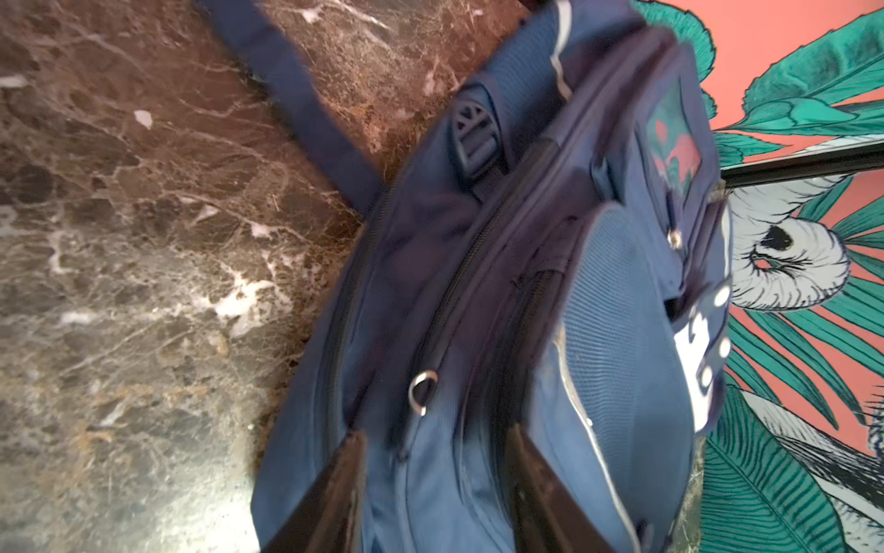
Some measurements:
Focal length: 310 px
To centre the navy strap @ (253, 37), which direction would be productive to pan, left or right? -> left
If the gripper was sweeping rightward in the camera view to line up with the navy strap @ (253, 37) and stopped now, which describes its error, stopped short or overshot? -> overshot
